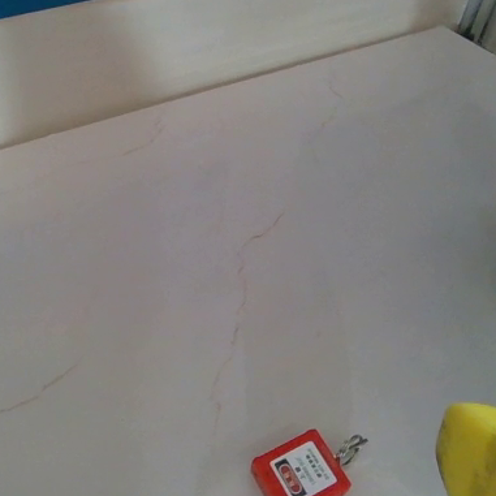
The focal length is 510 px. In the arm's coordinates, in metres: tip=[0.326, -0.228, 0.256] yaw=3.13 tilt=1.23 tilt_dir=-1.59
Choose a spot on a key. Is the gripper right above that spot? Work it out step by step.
Key: pixel (300, 483)
Going straight down, the gripper lands: below the image
Gap right in the image: about 0.060 m
Gap up in the image: about 0.066 m
Image right, in the arm's axes = (cos(yaw), sin(yaw)) = (cos(3.13), sin(3.13)) = (-1.000, 0.012)
Image up, in the arm's axes = (-sin(yaw), cos(yaw)) = (-0.012, -1.000)
Move = gap right * image right + gap up * image up = 0.060 * (-1.000, 0.012) + 0.066 * (-0.012, -1.000) = (-0.061, -0.065) m
Target = tip + move = (0.326, -0.228) + (-0.061, -0.065) = (0.265, -0.293) m
Distance to move = sqrt((-0.061)^2 + (-0.065)^2) = 0.089 m
Lined up (within 0.02 m)? 0.089 >= 0.02, so no
